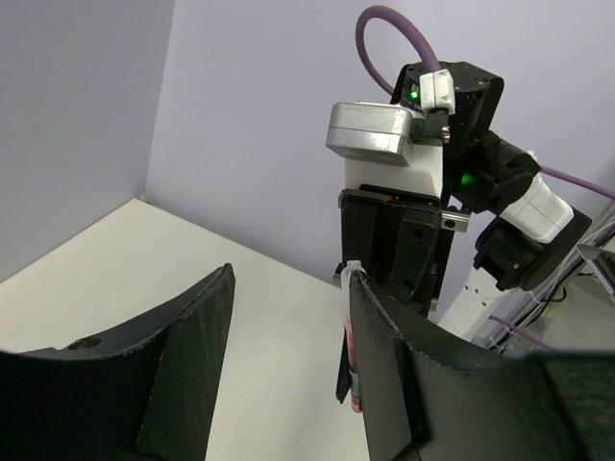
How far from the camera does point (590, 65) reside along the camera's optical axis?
70.9 cm

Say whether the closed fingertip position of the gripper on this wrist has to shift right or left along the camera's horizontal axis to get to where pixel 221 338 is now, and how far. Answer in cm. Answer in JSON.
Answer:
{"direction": "left", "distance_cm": 2.3}

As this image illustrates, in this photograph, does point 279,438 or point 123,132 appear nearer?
point 279,438

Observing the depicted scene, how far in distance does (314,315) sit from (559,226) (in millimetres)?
524

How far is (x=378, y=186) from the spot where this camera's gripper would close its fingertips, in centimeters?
11.5

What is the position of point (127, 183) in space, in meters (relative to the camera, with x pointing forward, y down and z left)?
(0.899, -0.118, 0.430)

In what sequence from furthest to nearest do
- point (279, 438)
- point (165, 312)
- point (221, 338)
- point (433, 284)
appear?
point (279, 438), point (433, 284), point (221, 338), point (165, 312)

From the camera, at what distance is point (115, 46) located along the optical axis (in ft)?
2.174

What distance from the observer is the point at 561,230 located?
0.467 m

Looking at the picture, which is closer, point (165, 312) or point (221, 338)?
point (165, 312)

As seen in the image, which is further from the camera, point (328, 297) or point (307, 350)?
point (328, 297)

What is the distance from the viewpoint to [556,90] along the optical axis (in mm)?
734

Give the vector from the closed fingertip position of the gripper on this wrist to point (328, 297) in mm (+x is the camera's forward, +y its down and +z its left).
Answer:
(771, 140, -60)

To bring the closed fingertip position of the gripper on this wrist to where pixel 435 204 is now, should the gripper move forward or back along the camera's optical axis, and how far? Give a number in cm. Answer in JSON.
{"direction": "forward", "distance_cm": 7.8}

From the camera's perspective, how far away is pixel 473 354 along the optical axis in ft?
0.227

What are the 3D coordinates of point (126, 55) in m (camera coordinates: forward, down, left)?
(0.697, -0.333, 0.337)

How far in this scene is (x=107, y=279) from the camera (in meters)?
0.719

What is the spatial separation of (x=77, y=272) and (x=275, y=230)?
45.2 centimetres

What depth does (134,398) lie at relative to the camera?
2.60 inches

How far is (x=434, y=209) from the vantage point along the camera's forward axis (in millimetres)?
218

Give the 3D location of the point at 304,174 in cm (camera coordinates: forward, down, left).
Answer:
(89.1, -13.9, 0.5)

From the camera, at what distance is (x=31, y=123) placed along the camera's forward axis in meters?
0.559

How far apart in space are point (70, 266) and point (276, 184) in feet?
1.529

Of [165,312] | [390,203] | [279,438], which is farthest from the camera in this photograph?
[279,438]

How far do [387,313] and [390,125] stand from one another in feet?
0.394

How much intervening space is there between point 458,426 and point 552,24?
0.876m

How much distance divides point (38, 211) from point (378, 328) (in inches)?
29.22
